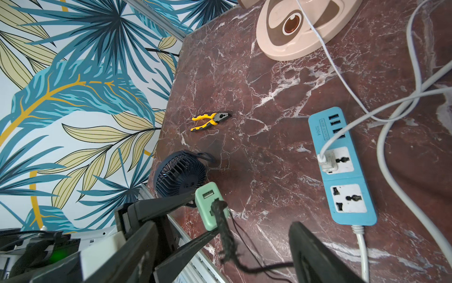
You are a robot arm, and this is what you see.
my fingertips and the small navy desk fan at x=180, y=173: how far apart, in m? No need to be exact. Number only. 0.32
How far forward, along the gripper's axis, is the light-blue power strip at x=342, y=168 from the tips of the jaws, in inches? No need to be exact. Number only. 5
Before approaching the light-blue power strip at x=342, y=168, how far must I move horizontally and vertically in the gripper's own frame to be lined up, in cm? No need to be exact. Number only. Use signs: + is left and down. (-17, 5)
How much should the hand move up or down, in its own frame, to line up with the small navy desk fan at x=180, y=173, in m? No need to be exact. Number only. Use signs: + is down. 0.16
